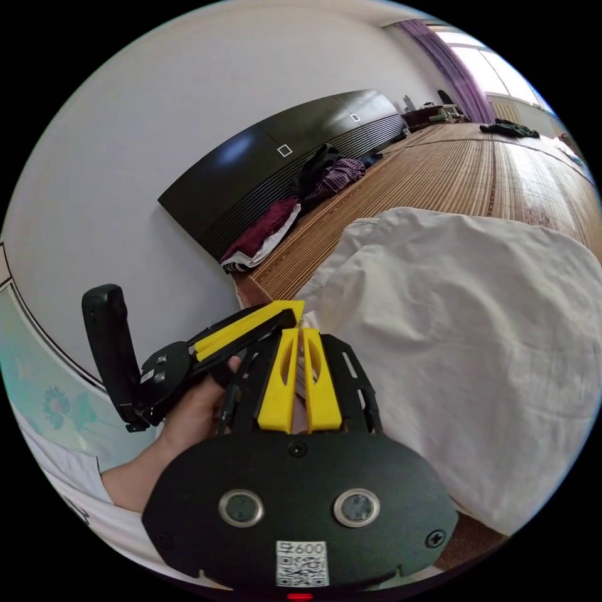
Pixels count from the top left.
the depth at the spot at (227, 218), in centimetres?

The camera is 91.3 cm from the spot at (227, 218).

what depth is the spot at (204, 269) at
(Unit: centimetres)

Roughly 107.0 cm from the viewpoint.

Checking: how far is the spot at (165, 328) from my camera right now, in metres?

Roughly 1.095 m.

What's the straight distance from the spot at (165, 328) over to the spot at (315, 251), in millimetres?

~1277 mm

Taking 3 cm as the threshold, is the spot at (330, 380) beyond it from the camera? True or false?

True

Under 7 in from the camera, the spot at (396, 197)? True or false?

False

